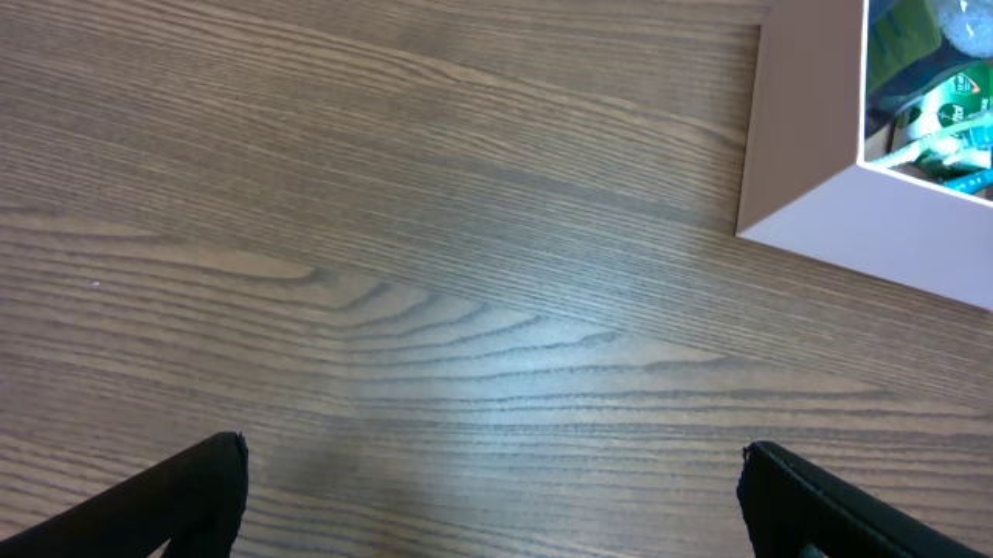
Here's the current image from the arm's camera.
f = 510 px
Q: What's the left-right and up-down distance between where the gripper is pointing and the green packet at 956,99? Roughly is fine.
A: Right 32 cm; up 3 cm
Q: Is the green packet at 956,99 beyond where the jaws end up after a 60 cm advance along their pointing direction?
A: Nope
